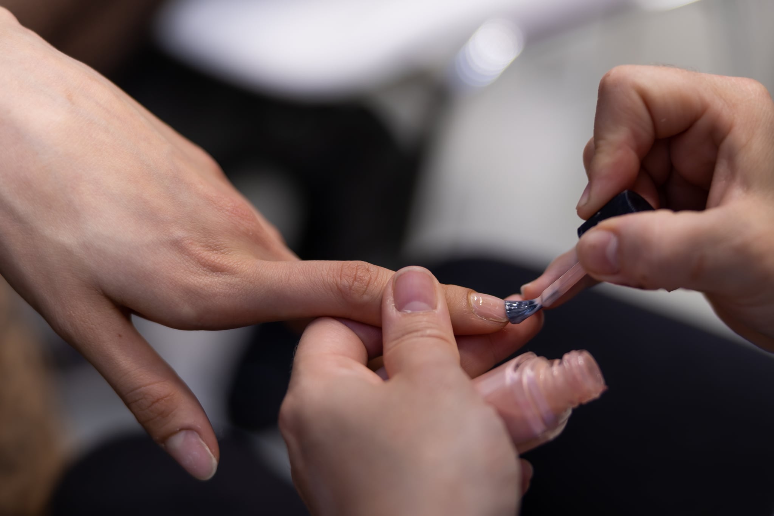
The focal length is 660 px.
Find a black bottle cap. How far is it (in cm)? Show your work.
Pixel: (617, 209)
Opposite edges: (578, 227), (642, 198)
Size in the image = sqrt((642 - 578)^2 + (227 - 198)^2) = 70 px
True size: about 1.7 cm
Depth = focal length * true size / size in the image = 660 * 1.7 / 70 = 16.0 cm
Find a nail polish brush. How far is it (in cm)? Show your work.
Pixel: (576, 271)
Opposite edges: (514, 323), (637, 193)
Size in the image = sqrt((637 - 514)^2 + (323 - 193)^2) = 179 px
True size: about 4.6 cm
Depth = focal length * true size / size in the image = 660 * 4.6 / 179 = 17.0 cm
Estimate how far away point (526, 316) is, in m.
0.177
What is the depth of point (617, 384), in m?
0.203
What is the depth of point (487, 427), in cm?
13.5
